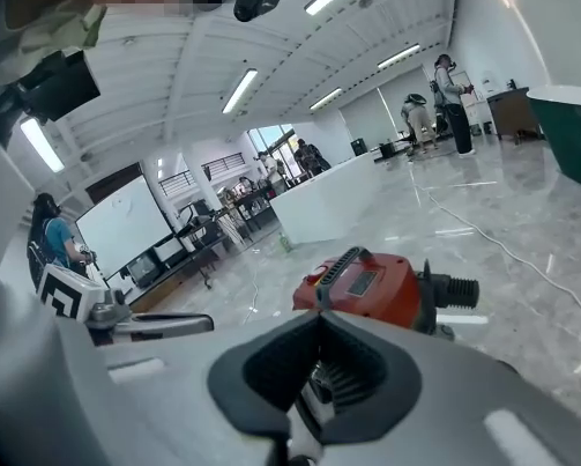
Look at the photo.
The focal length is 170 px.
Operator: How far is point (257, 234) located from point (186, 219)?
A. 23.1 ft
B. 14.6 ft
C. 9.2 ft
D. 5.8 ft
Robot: D
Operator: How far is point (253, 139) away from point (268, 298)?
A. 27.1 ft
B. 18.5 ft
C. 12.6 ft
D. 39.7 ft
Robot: B
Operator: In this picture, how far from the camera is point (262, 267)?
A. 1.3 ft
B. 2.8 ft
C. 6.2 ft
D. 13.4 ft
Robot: C
